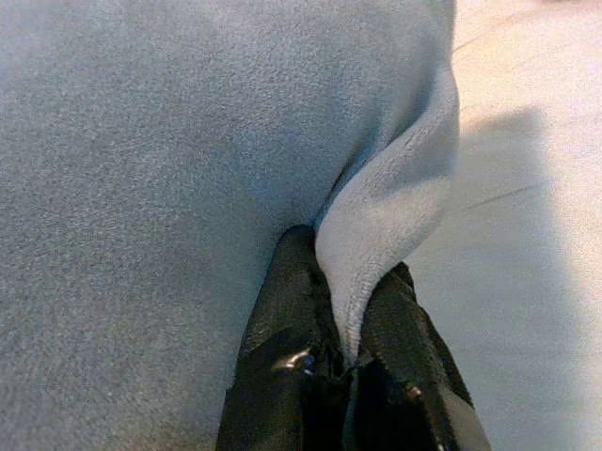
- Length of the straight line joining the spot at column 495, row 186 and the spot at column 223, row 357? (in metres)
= 0.26
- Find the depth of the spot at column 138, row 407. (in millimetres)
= 62
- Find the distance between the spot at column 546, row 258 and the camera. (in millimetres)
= 217
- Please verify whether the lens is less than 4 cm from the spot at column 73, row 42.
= no
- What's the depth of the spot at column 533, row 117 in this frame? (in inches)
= 12
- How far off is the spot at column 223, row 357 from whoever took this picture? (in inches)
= 3
